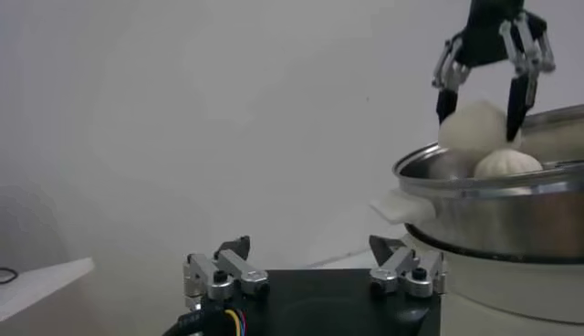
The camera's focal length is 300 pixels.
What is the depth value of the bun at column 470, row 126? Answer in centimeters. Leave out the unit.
30.2
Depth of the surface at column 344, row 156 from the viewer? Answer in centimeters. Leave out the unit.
65.3
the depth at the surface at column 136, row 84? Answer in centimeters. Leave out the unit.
61.9
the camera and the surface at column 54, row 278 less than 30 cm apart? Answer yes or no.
No
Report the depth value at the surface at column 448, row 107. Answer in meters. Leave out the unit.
0.345
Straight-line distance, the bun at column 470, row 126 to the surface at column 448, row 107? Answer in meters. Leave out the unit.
0.052
